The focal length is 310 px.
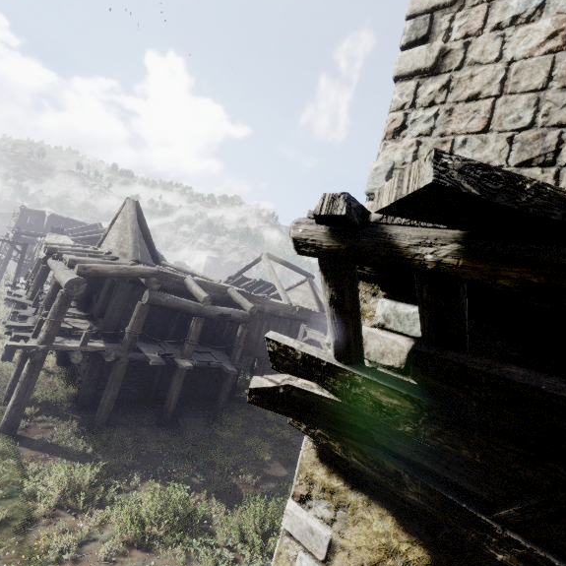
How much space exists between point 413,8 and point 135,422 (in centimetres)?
1420

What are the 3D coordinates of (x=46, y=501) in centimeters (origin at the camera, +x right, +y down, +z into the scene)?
(-556, 517, 758)

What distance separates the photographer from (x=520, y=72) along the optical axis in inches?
134

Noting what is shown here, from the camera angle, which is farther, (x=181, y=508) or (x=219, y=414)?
(x=219, y=414)

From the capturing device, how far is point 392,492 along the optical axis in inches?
130

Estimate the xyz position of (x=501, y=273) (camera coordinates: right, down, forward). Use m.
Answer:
(1.08, -0.05, 1.51)

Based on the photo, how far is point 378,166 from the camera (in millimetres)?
4200

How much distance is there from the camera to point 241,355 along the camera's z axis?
667 inches

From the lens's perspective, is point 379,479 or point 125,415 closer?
point 379,479

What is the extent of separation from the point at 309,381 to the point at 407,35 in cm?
469

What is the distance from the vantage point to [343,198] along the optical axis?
1753mm

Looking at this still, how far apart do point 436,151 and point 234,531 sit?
29.5ft

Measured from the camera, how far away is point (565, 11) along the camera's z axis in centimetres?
323

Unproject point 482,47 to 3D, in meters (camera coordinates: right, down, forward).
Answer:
(2.37, -2.78, 3.68)

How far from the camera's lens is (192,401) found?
14912mm

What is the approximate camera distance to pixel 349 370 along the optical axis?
272 cm

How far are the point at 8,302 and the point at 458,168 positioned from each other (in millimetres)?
29959

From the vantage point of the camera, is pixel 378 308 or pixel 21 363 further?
pixel 21 363

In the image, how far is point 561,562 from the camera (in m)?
2.12

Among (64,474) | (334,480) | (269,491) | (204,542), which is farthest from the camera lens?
(269,491)

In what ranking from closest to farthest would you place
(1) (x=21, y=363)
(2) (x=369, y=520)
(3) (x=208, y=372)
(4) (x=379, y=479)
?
(4) (x=379, y=479) < (2) (x=369, y=520) < (1) (x=21, y=363) < (3) (x=208, y=372)

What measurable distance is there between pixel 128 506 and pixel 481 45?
10.5 meters

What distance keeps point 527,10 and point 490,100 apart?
3.42ft
